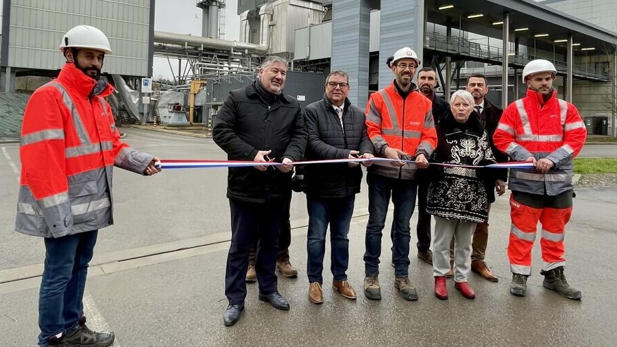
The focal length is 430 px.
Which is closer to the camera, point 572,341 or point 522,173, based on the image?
point 572,341

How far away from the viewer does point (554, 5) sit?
161ft

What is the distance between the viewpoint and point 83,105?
2660 mm

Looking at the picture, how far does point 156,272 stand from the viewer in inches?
168

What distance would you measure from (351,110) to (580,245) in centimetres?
368

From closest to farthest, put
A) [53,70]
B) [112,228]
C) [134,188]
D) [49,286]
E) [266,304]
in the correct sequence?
[49,286]
[266,304]
[112,228]
[134,188]
[53,70]

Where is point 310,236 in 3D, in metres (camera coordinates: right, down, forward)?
(0.01, 0.57, 3.88)

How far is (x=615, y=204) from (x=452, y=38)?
89.3 ft

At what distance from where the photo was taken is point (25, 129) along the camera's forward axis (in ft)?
7.91

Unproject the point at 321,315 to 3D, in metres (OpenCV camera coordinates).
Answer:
(0.11, 1.15, 3.44)

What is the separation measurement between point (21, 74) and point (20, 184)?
1688 inches

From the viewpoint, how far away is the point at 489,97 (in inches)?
1587

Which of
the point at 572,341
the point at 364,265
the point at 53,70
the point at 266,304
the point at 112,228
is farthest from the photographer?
the point at 53,70

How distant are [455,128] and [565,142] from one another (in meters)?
0.99

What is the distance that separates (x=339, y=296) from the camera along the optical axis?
151 inches

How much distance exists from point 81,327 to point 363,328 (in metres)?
2.00

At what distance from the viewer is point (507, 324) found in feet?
11.0

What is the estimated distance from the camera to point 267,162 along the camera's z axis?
328 centimetres

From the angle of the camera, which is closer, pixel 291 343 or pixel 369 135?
pixel 291 343

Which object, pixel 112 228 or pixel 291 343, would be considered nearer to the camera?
pixel 291 343

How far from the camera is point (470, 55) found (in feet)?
110

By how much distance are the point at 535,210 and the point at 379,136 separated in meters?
1.61

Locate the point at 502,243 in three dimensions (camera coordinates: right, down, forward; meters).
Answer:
(2.51, 0.90, 5.55)
